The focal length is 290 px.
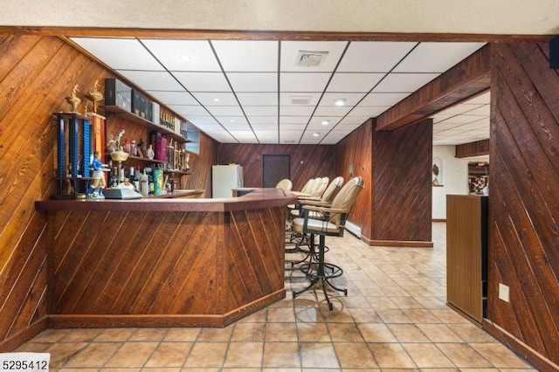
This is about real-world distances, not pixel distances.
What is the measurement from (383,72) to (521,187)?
1856mm

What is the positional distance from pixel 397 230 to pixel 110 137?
198 inches

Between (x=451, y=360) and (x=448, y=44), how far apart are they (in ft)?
8.50

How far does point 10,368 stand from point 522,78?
395cm

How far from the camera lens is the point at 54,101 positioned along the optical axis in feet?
8.00

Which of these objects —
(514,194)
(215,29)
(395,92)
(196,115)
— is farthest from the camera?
(196,115)

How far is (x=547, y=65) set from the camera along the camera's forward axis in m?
1.94

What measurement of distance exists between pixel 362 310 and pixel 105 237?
2.39 m

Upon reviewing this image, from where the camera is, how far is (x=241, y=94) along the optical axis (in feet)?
13.7

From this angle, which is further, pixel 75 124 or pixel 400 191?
pixel 400 191

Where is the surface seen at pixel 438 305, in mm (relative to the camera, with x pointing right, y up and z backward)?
(1607, -1208, -2951)

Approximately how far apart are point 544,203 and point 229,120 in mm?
5076

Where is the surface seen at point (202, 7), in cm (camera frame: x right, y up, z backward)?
(-41, 96, -156)

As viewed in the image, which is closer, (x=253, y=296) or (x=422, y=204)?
(x=253, y=296)

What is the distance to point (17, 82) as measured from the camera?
210 cm

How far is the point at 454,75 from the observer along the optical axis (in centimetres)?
313

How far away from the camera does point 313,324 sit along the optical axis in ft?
8.21

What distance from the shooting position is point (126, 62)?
3088 millimetres

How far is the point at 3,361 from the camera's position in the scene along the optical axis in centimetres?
184

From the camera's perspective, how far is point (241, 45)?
2705 mm

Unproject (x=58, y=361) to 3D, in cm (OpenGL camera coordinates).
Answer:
(-149, -119, -197)

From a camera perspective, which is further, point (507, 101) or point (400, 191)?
point (400, 191)

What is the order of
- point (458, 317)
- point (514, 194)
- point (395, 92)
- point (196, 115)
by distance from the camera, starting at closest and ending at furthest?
point (514, 194)
point (458, 317)
point (395, 92)
point (196, 115)
